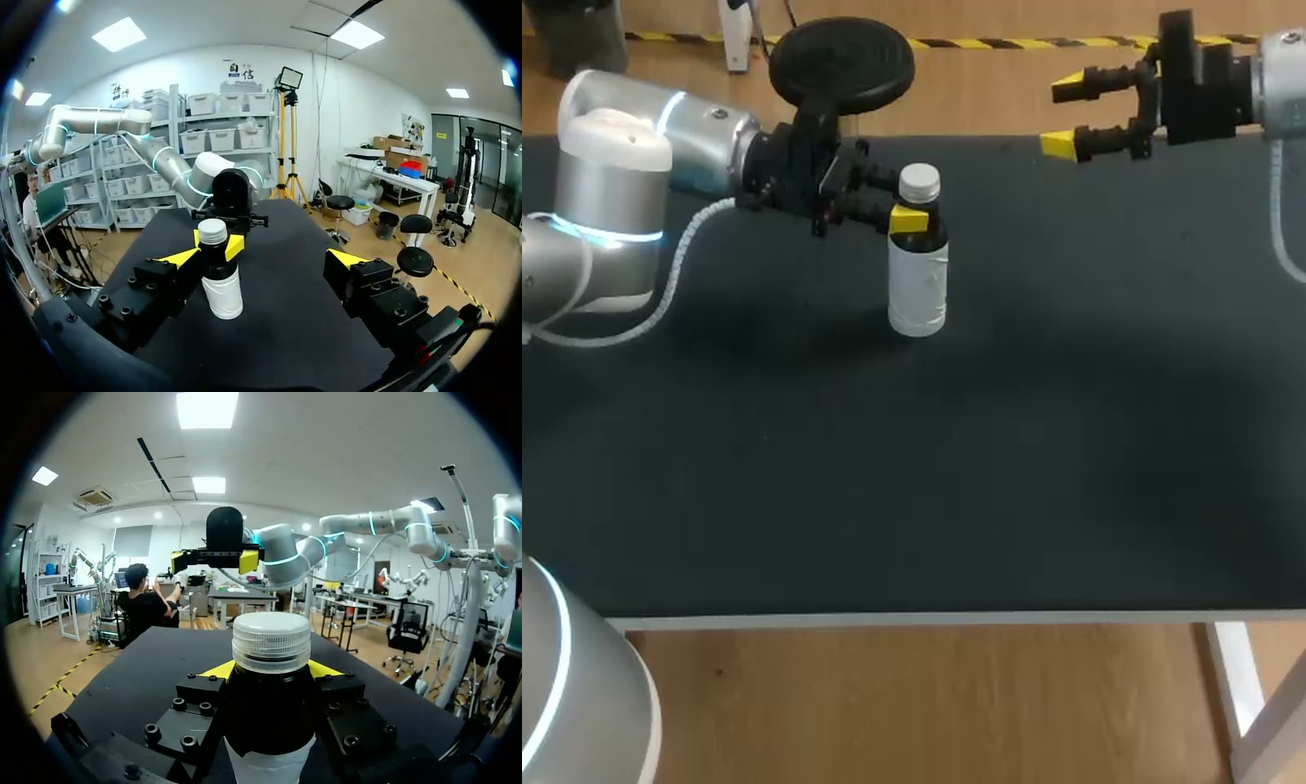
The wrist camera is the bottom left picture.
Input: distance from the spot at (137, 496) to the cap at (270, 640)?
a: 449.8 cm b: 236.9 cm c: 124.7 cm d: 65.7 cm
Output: a
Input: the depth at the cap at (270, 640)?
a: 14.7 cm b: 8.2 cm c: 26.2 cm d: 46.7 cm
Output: b
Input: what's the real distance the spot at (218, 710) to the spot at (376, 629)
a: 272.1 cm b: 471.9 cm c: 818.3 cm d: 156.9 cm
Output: b
